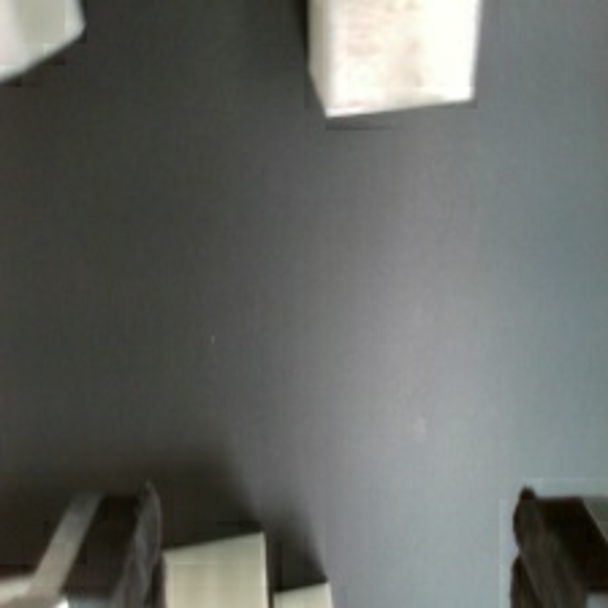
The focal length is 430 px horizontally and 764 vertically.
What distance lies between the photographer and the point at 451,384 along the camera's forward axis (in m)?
0.14

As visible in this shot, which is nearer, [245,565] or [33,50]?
[33,50]

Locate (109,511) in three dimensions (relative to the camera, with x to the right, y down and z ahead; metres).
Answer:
(-0.035, 0.021, 0.077)

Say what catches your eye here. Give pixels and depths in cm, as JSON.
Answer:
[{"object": "white block", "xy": [394, 55], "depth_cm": 8.7}]

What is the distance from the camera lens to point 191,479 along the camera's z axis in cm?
14.0

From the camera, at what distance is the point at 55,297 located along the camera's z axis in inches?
4.74

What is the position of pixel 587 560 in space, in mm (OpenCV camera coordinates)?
(47, 25, 72)

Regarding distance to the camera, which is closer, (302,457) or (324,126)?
(324,126)

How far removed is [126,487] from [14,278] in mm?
48

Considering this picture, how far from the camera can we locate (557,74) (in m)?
0.12

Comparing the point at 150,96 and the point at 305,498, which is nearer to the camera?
the point at 150,96

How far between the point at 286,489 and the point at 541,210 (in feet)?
0.32

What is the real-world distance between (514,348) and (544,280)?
1.6 cm

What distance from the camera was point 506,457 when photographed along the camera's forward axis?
0.511ft

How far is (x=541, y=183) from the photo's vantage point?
132 mm

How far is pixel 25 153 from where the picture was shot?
0.364 feet

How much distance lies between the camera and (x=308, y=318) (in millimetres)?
133

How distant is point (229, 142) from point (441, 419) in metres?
0.09
